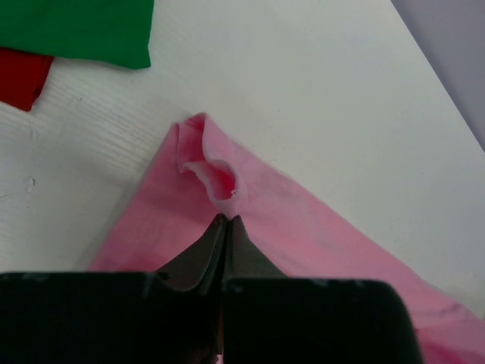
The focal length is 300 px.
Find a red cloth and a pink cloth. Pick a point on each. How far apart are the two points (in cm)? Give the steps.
Red cloth: pixel (24, 71), depth ≈ 14.2 cm
Pink cloth: pixel (308, 240), depth ≈ 28.6 cm
Gap in the image plane ≈ 20.1 cm
Depth gap = 28.6 - 14.2 = 14.4 cm
Total distance = sqrt(gap in the image plane^2 + depth gap^2) = sqrt(20.1^2 + 14.4^2) = 24.7 cm
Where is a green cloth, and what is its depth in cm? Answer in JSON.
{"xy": [108, 30], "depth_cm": 15.8}
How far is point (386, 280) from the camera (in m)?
0.366
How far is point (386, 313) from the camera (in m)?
0.030
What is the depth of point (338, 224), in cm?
30.7
